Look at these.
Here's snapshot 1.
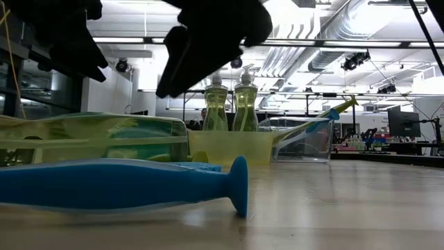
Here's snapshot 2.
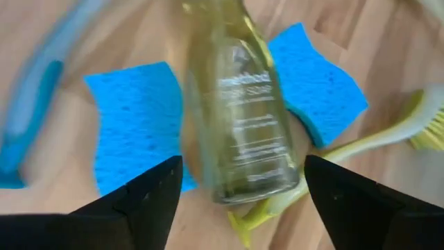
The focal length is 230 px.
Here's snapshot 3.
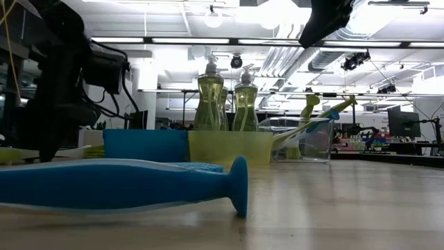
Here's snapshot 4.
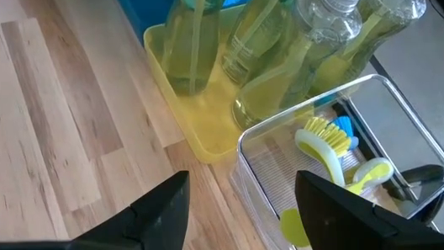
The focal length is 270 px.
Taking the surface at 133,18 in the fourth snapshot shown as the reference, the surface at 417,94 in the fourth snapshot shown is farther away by 129.6 centimeters.
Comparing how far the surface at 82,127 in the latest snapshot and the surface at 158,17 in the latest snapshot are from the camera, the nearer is the surface at 82,127 in the latest snapshot.
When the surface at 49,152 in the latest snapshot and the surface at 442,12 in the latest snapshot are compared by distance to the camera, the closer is the surface at 49,152 in the latest snapshot.
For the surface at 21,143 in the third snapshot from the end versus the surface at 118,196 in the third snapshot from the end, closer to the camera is the surface at 118,196 in the third snapshot from the end.
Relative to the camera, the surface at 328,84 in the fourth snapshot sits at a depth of 33.9 centimeters.
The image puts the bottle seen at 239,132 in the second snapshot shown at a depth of 13.5 centimeters.
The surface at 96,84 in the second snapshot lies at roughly 16.9 centimeters from the camera.
